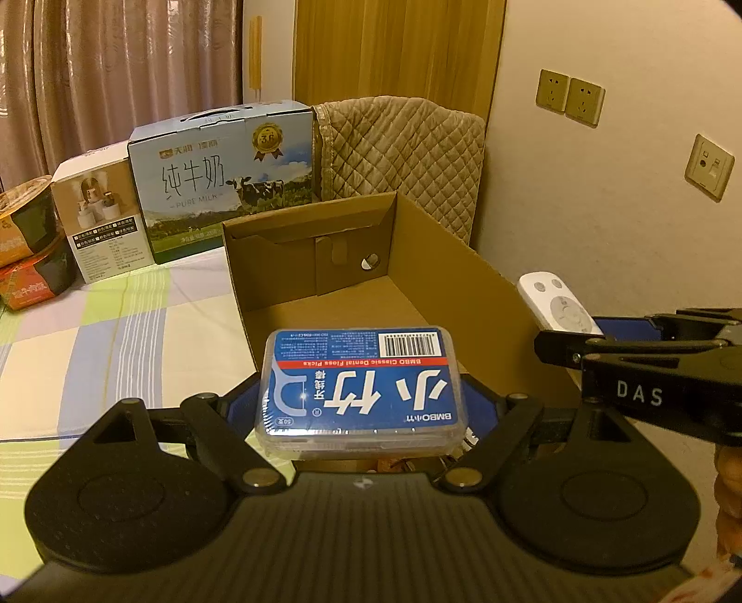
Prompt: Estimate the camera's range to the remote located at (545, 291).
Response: The remote located at (545, 291) sits about 19.1 centimetres away.

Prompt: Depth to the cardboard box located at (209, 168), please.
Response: Estimated at 42.9 centimetres.

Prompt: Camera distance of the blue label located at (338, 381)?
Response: Approximately 12.9 centimetres.

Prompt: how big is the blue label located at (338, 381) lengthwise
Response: Probably 7.1 centimetres.

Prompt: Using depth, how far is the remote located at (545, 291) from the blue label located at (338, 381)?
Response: 14.0 centimetres

